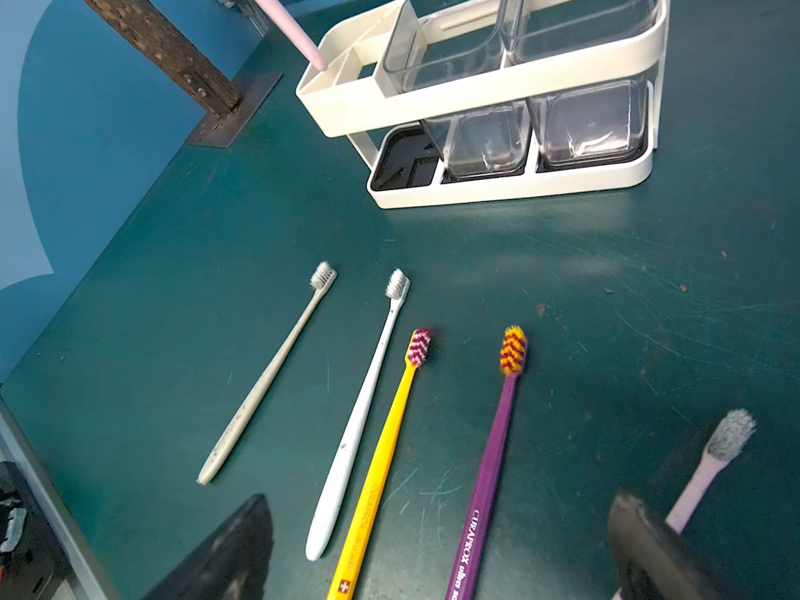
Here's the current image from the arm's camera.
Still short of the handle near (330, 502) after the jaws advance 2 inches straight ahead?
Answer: Yes.
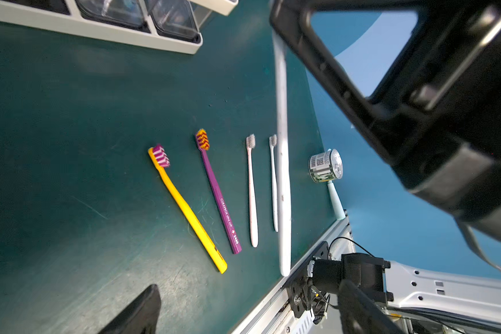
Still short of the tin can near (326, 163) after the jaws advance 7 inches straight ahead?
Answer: Yes.
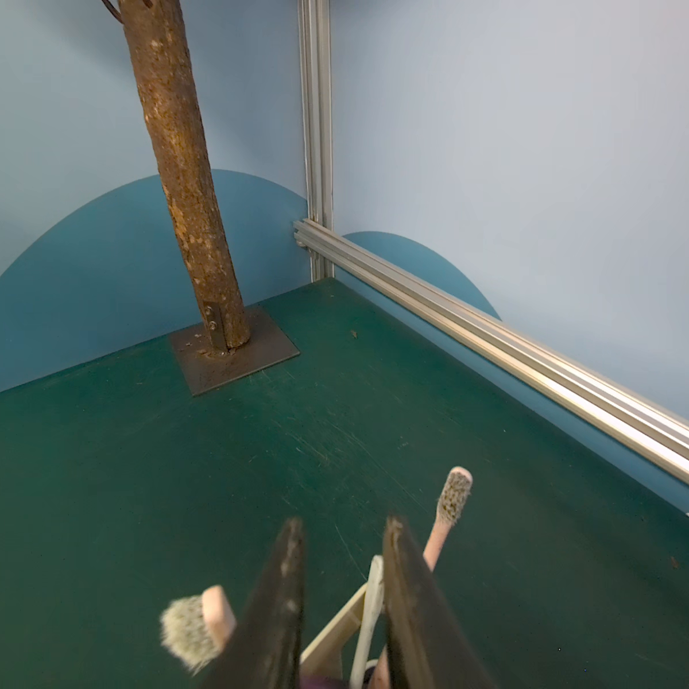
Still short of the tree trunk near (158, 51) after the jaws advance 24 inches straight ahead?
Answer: No.
